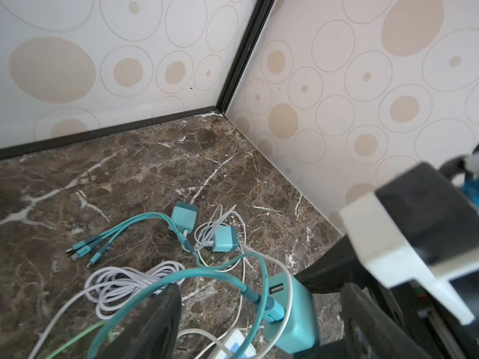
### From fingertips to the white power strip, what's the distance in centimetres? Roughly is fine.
25 centimetres

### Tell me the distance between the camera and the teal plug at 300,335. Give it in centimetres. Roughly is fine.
13 centimetres

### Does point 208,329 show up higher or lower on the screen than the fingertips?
lower

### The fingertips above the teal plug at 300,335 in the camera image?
yes

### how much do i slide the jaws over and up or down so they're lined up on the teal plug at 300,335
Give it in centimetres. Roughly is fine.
right 3 centimetres; down 6 centimetres

